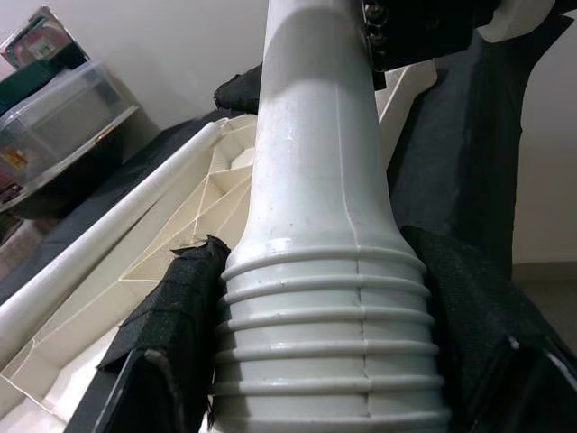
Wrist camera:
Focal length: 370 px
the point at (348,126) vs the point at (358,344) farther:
the point at (348,126)
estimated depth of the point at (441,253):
3 inches
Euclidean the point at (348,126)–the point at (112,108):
39 inches
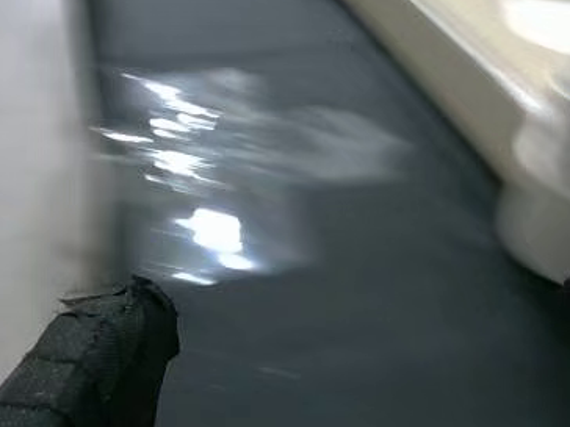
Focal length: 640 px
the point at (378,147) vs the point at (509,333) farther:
the point at (378,147)
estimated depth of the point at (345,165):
10 inches
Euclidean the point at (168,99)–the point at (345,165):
4 inches
